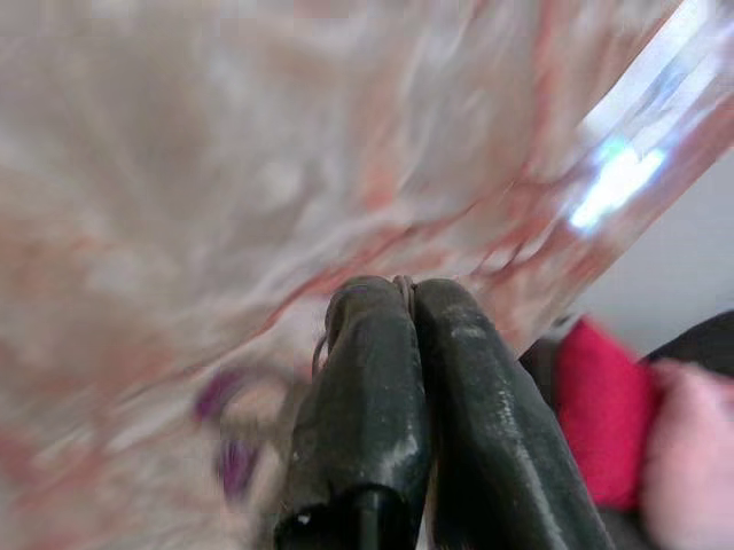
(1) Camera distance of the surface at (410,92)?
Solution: 0.227 meters
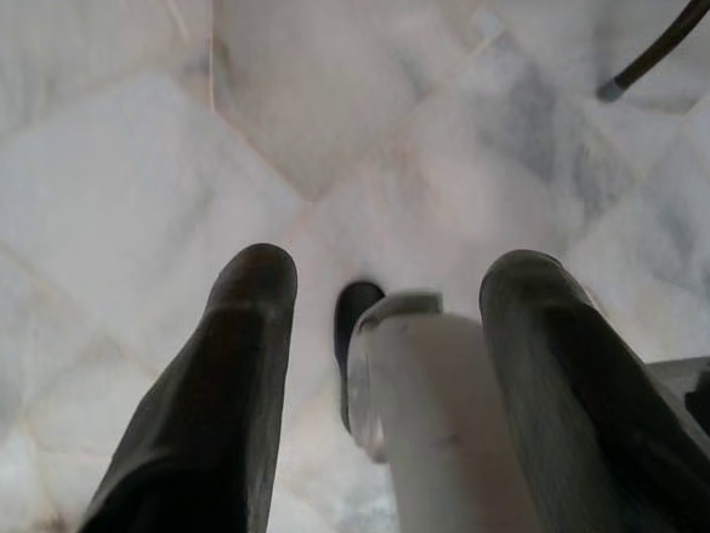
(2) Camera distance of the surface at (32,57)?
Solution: 0.591 meters
